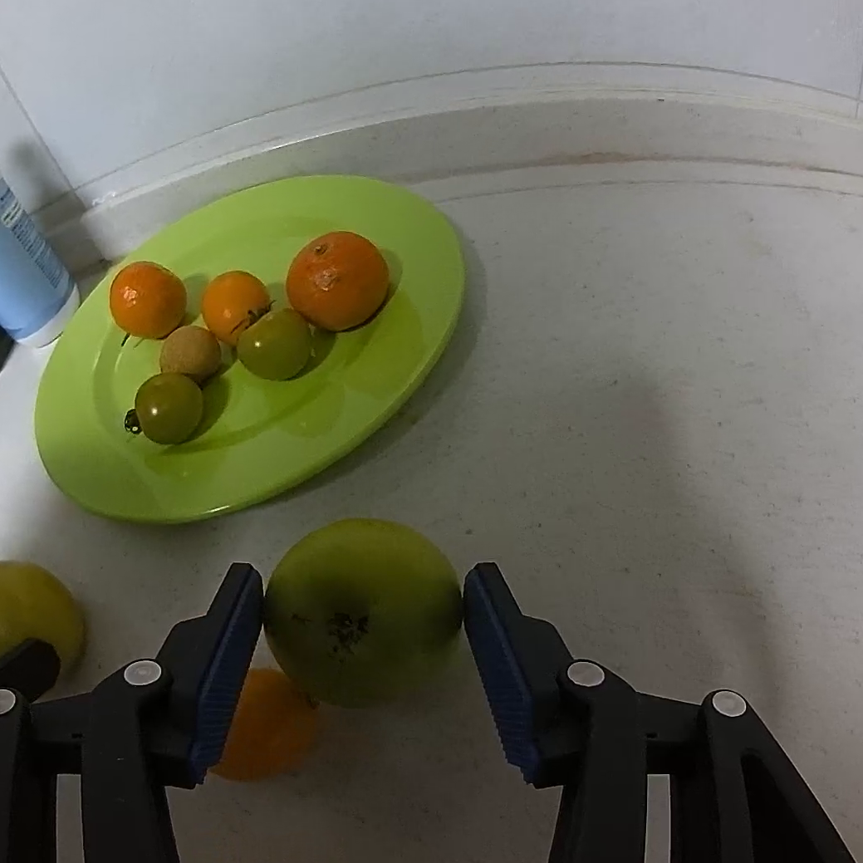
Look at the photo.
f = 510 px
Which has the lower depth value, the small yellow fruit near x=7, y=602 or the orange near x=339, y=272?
small yellow fruit
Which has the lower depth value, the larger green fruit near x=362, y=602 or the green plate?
larger green fruit
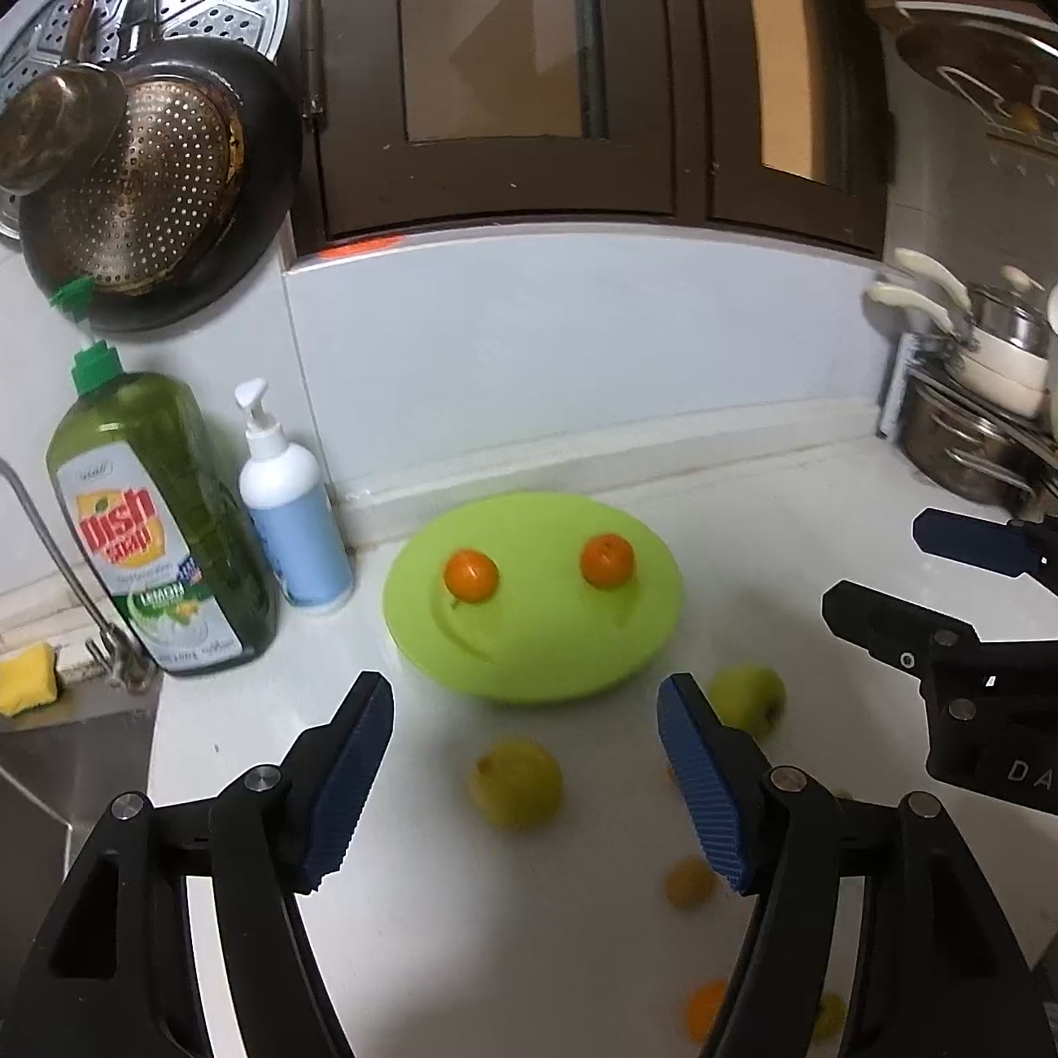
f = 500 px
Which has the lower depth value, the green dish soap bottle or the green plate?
green dish soap bottle
